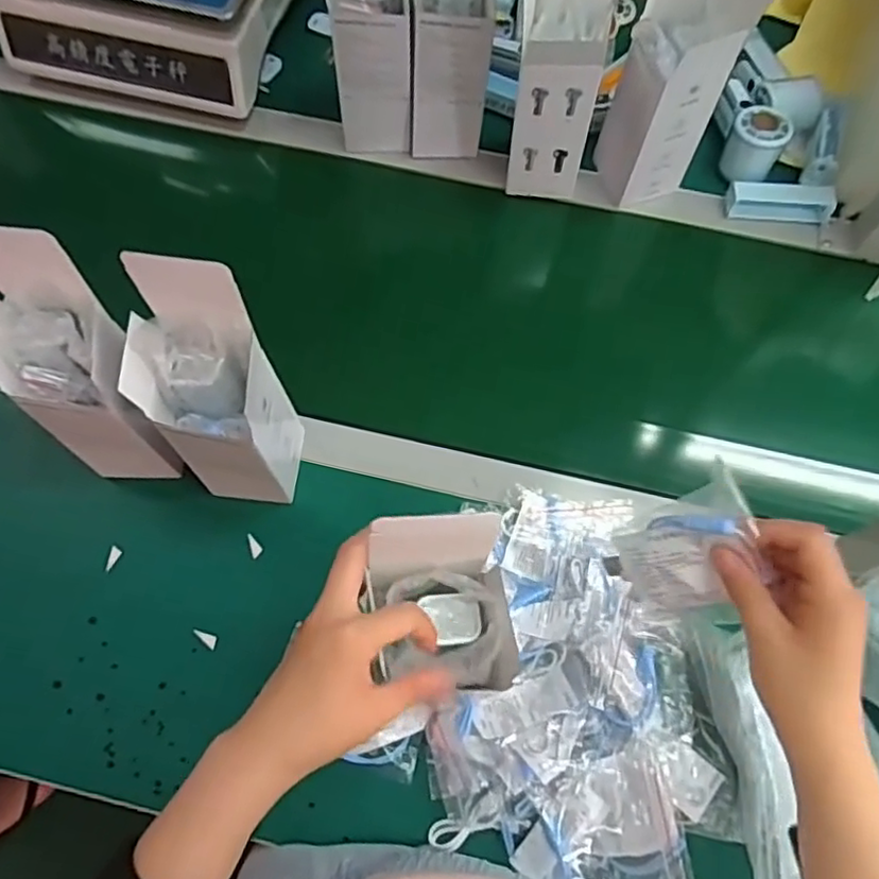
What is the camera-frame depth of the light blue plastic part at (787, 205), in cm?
69.9
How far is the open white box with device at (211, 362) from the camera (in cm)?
49.8
